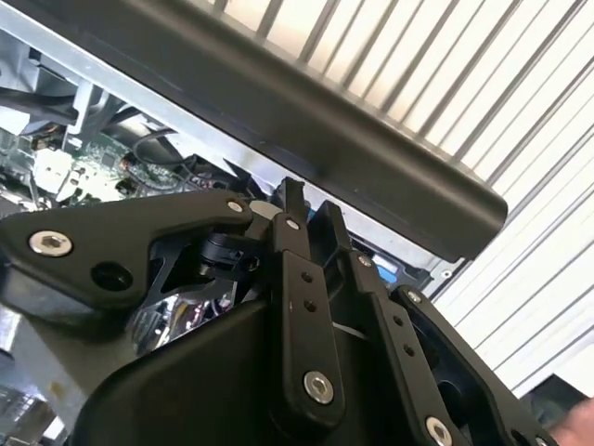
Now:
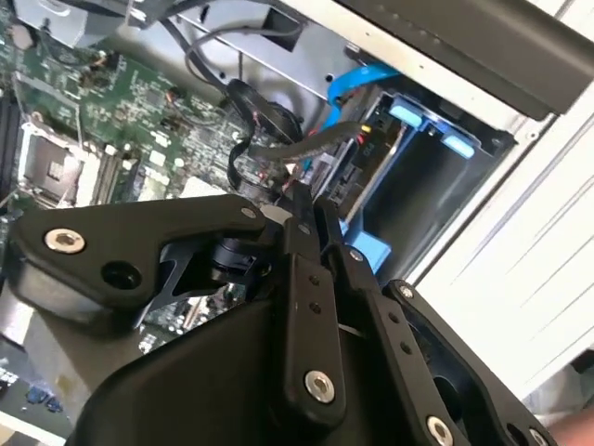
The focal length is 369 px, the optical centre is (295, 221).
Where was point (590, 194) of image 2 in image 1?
[530, 261]
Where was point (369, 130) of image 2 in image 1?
hidden
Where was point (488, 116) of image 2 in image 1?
[406, 257]
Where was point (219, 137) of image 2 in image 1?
hidden
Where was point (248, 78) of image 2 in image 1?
hidden
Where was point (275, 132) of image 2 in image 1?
hidden
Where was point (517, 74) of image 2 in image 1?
[430, 225]
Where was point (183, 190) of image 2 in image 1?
hidden
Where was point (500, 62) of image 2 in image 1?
[415, 214]
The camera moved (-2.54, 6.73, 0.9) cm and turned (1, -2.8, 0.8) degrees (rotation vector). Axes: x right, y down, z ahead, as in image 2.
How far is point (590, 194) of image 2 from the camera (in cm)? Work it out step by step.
Match in image 1: (530, 261)
Lens distortion: small
Corrected for the turn = (530, 261) rotated by (-1, 2.8, -0.8) degrees = (557, 265)
Disparity in y = 265 − 194 = 71 px
Pixels from centre = 265 − 221 = 44 px
Depth = (focal length × move down − pixels from centre × move ahead) / disparity = (369 × 6.73 − 44 × 0.9) / 71 = (2483.37 − 39.6) / 71 = 2443.77 / 71 = 34.4 cm
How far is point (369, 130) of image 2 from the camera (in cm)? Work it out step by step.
Match in image 1: hidden, so can't triangulate
Estimated depth ≈ 18.9 cm
